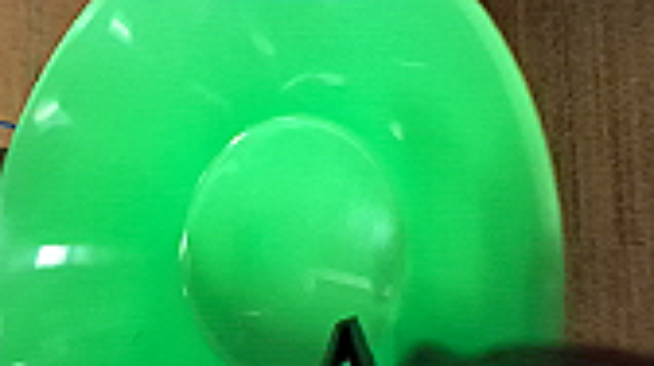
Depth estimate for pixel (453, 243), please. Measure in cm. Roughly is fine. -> Roughly 12 cm
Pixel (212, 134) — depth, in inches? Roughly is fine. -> Roughly 8 in
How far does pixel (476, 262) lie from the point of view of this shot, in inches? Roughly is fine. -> Roughly 4 in
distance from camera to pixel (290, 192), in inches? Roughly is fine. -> Roughly 8 in
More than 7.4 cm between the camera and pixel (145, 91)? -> Yep
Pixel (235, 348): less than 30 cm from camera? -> Yep
